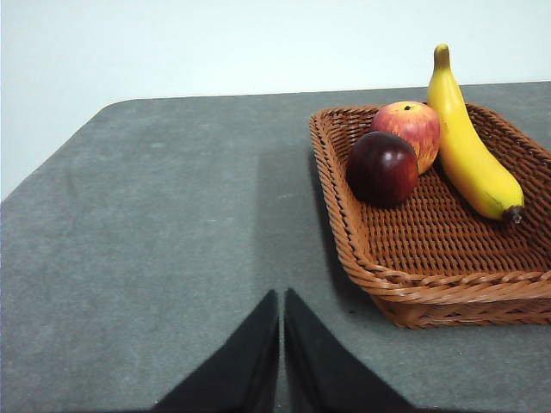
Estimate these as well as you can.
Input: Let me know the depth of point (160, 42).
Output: 0.645 m
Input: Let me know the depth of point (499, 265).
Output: 0.290 m
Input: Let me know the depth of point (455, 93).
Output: 0.391 m
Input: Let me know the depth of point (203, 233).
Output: 0.351 m
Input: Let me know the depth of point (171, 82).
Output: 0.678 m
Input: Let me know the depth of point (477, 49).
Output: 0.679 m
